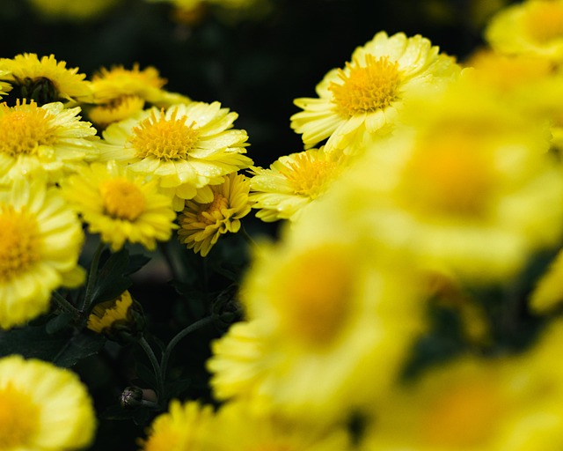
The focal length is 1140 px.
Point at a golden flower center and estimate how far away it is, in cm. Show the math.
Location: (315, 296)
Edge pixels: (304, 343), (325, 248)
Span in pixels = √((325 − 304)² + (343 − 248)²) = 97 px
Physical span ≈ 1.9 cm
Distance = focal length × physical span ÷ span in pixels = 1140 × 1.9 ÷ 97 = 22.3 cm
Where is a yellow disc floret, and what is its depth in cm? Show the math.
Location: (366, 85)
Edge pixels: (334, 104), (398, 67)
Span in pixels = √((398 − 334)² + (104 − 67)²) = 74 px
Physical span ≈ 2.1 cm
Distance = focal length × physical span ÷ span in pixels = 1140 × 2.1 ÷ 74 = 32.4 cm
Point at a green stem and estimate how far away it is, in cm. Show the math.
Location: (155, 369)
Edge pixels: (143, 336), (164, 406)
Span in pixels = √((164 − 143)² + (406 − 336)²) = 73 px
Physical span ≈ 1.9 cm
Distance = focal length × physical span ÷ span in pixels = 1140 × 1.9 ÷ 73 = 29.7 cm
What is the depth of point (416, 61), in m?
0.334
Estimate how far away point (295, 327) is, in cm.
23.0
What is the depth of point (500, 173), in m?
0.226
